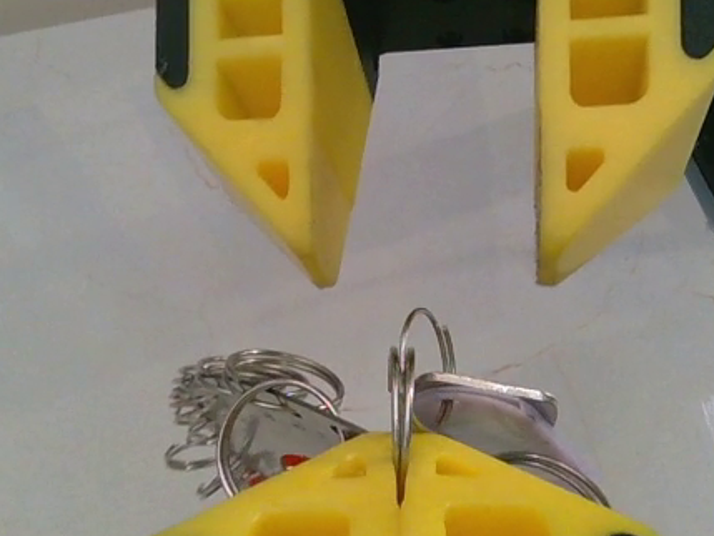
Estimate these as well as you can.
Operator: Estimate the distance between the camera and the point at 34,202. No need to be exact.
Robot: 46 cm
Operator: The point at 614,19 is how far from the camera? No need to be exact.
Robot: 9 cm
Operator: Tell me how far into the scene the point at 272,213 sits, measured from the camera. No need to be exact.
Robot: 10 cm
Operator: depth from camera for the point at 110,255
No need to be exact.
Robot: 41 cm
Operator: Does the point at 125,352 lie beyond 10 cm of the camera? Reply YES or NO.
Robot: YES
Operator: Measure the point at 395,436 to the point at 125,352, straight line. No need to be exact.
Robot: 30 cm
